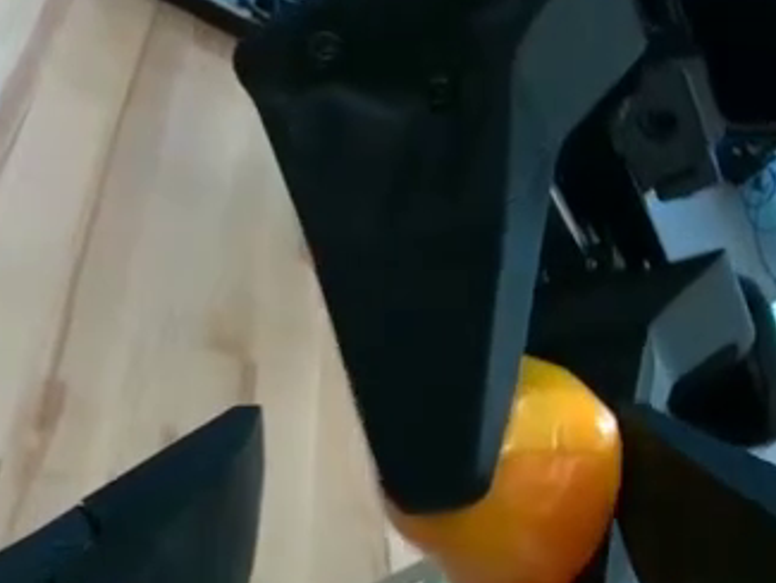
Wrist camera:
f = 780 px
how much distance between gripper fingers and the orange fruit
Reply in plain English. The Euclidean distance from the gripper fingertips to the orange fruit is 2.1 centimetres.
